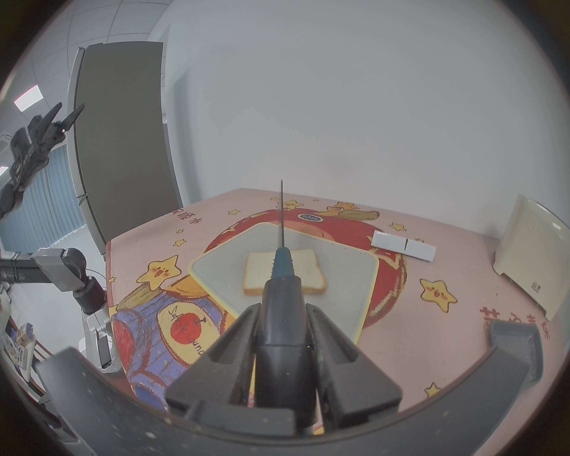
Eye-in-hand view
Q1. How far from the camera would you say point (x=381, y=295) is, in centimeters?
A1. about 16.4 centimeters

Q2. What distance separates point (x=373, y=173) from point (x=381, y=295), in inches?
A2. about 14.2 inches

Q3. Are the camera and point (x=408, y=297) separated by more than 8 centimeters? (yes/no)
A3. yes

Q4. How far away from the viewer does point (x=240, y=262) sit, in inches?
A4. about 9.2 inches

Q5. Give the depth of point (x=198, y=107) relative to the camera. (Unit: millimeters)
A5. about 650 millimeters

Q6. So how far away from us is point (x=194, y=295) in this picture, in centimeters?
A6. about 17.7 centimeters

